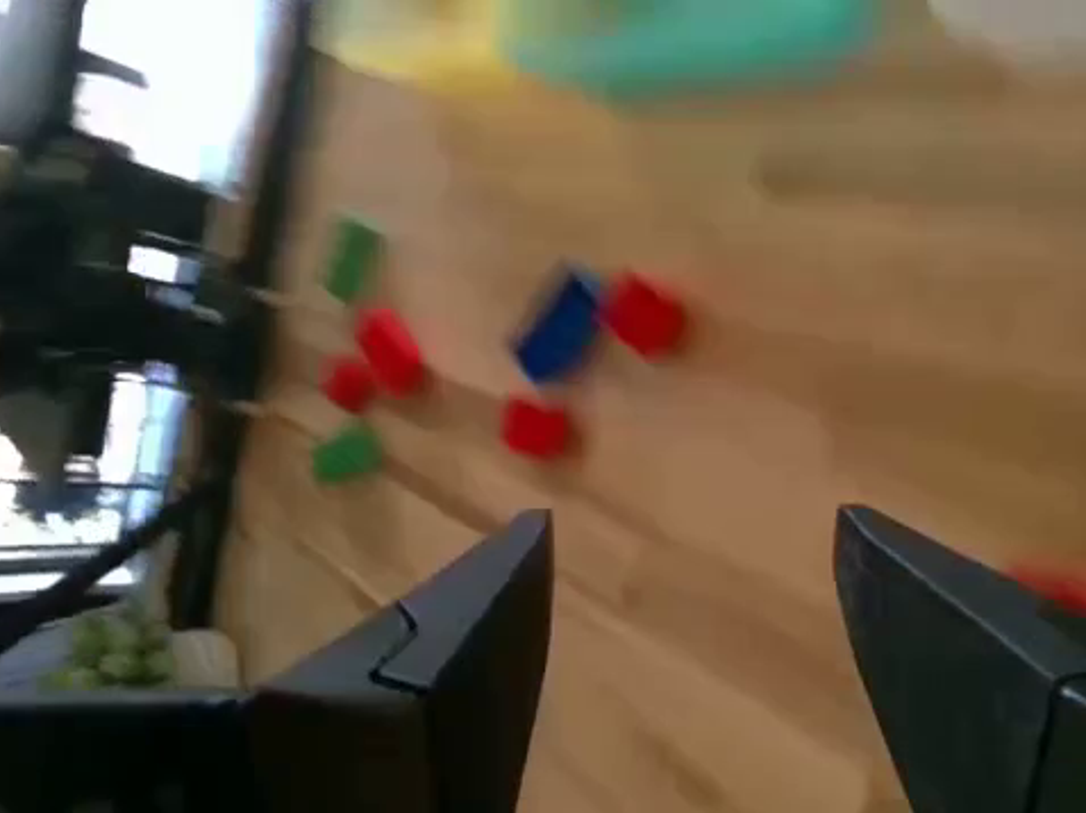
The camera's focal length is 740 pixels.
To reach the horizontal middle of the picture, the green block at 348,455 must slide right.
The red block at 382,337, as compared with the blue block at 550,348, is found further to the left in the image.
